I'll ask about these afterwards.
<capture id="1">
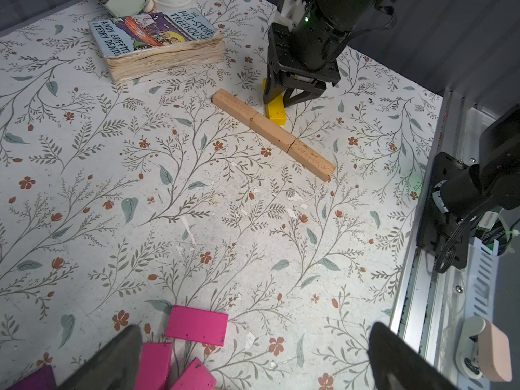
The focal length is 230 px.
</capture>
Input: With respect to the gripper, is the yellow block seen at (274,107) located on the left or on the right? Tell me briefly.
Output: My answer: right.
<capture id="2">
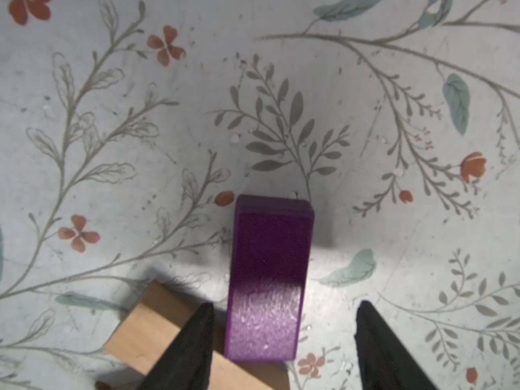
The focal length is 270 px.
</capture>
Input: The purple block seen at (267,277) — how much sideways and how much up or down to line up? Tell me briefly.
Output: Shift 0.5 centimeters to the left and 1.0 centimeters up.
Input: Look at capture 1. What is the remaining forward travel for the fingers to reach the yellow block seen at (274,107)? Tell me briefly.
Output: I'd say 34.9 centimeters.
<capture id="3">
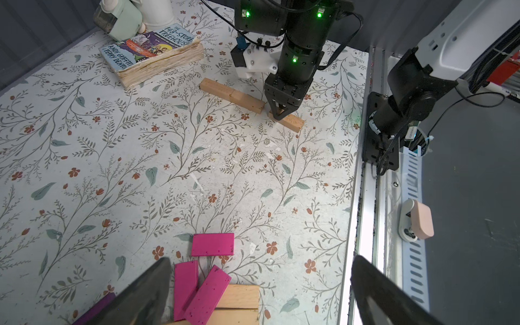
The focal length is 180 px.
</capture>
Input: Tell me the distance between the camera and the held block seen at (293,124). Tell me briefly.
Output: Estimated at 38.1 centimeters.
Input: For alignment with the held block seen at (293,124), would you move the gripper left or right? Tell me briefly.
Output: Right.
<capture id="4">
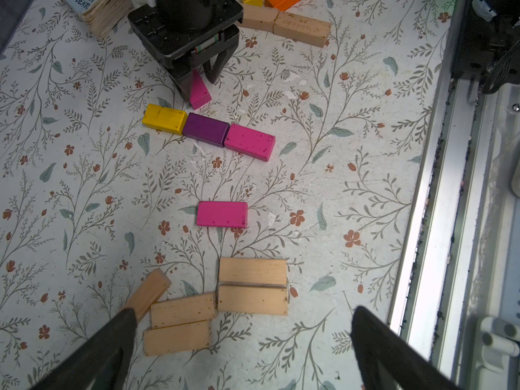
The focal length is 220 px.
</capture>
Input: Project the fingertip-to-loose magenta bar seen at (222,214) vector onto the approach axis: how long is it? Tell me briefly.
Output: Still 16.0 centimeters.
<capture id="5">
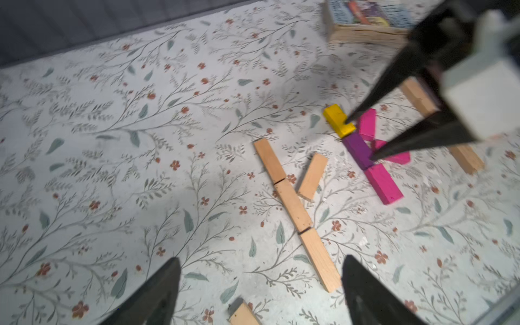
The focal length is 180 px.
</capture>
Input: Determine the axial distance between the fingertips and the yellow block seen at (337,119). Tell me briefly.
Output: 26.8 centimeters or so.
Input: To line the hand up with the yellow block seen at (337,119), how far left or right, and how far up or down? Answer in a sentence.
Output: The move is 14.2 centimeters to the right and 0.2 centimeters up.
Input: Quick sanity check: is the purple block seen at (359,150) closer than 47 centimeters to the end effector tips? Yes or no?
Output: yes
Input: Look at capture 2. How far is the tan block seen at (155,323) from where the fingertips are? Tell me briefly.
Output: It's 4.7 centimeters.
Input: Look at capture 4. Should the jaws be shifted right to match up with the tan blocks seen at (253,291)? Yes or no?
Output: yes
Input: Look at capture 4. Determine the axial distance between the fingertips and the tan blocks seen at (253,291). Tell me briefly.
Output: Approximately 10.5 centimeters.
